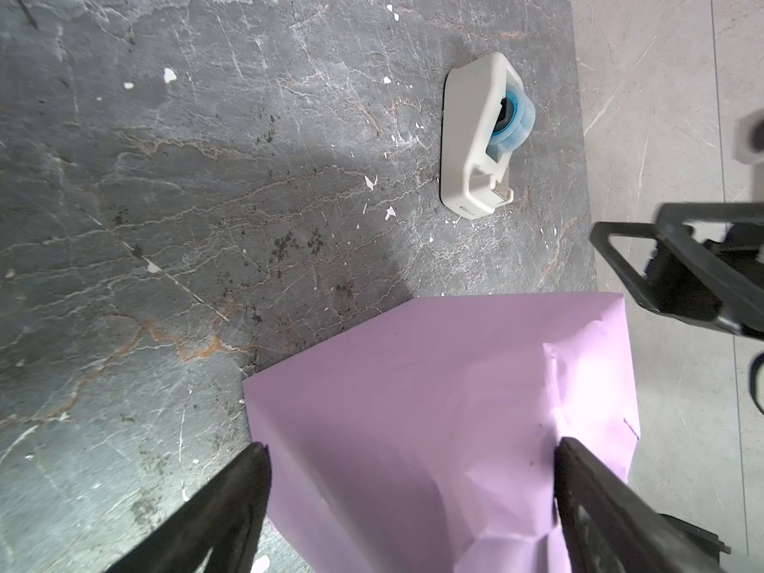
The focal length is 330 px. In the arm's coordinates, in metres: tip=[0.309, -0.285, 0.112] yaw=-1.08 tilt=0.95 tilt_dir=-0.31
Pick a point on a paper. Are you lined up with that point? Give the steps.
Paper: at (414, 420)
Going straight down, the gripper lands at: (409, 464)
Error right in the image ~ -0.006 m
Error up in the image ~ 0.014 m
Image right, in the arm's axes = (cos(yaw), sin(yaw)) = (cos(-1.08), sin(-1.08)) = (0.471, -0.882)
Image up, in the arm's axes = (-sin(yaw), cos(yaw)) = (0.882, 0.471)
Move = error right * image right + error up * image up = -0.006 * (0.471, -0.882) + 0.014 * (0.882, 0.471) = (0.010, 0.012) m
New position = tip + move = (0.309, -0.285) + (0.010, 0.012) = (0.319, -0.273) m
Length of the move = sqrt(0.010**2 + 0.012**2) = 0.016 m
Lined up (within 0.02 m)? 0.016 < 0.02, so yes
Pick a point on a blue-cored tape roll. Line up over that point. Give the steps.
Blue-cored tape roll: at (517, 110)
Going straight down, the gripper lands at: (409, 464)
Error right in the image ~ 0.155 m
Error up in the image ~ 0.194 m
Image right, in the arm's axes = (cos(yaw), sin(yaw)) = (cos(-1.08), sin(-1.08)) = (0.471, -0.882)
Image up, in the arm's axes = (-sin(yaw), cos(yaw)) = (0.882, 0.471)
Move = error right * image right + error up * image up = 0.155 * (0.471, -0.882) + 0.194 * (0.882, 0.471) = (0.244, -0.045) m
New position = tip + move = (0.309, -0.285) + (0.244, -0.045) = (0.553, -0.330) m
Length of the move = sqrt(0.244**2 + (-0.045)**2) = 0.248 m
Lined up to begin with (within 0.02 m)? 0.248 >= 0.02, so no
